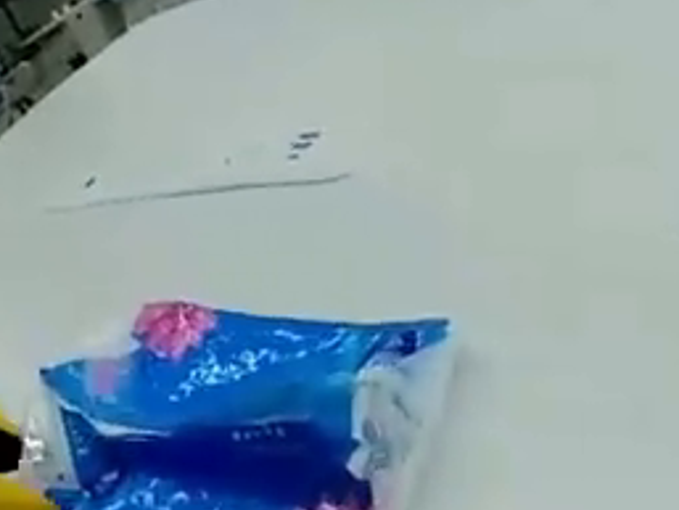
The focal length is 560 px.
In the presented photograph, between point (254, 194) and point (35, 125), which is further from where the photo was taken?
point (35, 125)

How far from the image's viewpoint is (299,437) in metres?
0.139

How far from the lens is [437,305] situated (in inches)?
7.23

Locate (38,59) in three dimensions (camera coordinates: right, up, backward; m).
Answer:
(-2.517, 1.678, -3.973)

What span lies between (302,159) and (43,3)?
17.766ft

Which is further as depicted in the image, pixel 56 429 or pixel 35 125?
pixel 35 125

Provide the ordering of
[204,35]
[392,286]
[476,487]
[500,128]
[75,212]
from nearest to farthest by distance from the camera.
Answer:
[476,487]
[392,286]
[500,128]
[75,212]
[204,35]

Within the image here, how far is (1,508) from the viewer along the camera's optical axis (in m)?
0.131

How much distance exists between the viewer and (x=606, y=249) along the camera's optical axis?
0.173 meters

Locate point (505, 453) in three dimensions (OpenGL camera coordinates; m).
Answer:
(0.044, -0.052, -0.136)

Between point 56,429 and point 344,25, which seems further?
point 344,25

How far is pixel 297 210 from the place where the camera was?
259mm

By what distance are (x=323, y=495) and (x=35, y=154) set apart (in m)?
0.588

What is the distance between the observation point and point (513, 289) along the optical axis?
6.94 inches

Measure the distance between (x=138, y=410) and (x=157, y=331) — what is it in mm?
41

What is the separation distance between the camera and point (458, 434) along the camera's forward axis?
5.73 inches

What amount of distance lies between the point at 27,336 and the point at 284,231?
0.163 meters

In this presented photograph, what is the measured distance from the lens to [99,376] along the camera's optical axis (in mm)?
179

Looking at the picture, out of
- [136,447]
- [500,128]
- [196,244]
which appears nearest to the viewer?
[136,447]

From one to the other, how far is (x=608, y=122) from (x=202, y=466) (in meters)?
0.215

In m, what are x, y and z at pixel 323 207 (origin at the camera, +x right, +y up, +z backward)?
(-0.007, 0.022, -0.253)

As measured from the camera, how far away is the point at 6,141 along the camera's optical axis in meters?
0.741

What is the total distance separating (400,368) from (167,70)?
0.538 meters
